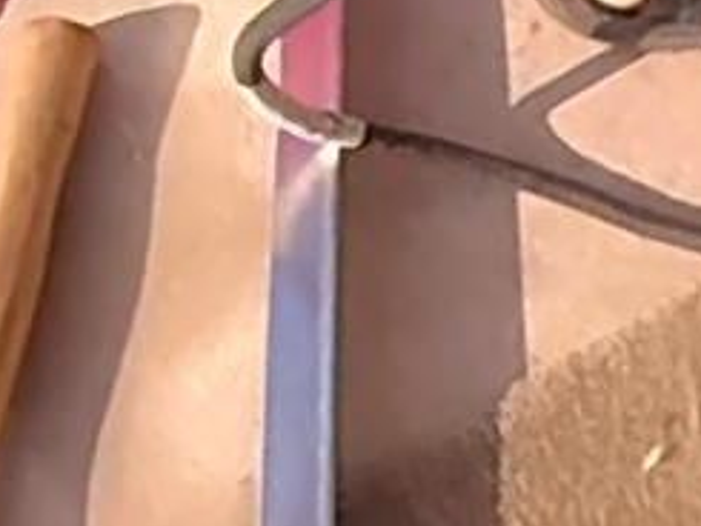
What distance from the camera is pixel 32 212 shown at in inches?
28.51

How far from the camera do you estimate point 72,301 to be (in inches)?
28.33

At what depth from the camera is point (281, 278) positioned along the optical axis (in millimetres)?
719

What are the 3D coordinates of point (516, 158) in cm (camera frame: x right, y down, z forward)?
(7.5, -4.7, 75.1)

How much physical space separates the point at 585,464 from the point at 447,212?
0.133m

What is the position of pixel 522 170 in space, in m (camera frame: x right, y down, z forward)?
(0.076, -0.041, 0.733)

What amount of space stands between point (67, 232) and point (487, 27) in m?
0.220

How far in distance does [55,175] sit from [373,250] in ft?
0.480

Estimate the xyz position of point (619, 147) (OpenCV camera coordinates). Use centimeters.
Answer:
(12.2, -5.2, 75.0)

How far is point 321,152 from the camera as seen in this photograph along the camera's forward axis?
71.3 centimetres

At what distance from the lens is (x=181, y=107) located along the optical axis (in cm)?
77.1

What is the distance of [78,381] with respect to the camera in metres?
0.708

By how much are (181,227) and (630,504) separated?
23.4 centimetres

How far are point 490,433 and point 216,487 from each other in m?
0.117

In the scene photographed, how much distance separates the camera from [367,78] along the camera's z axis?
0.771 m

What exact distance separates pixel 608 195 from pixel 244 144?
166mm

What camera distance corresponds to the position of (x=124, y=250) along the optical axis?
2.423 ft

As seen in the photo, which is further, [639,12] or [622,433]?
[639,12]

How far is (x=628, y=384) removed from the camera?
68.6cm
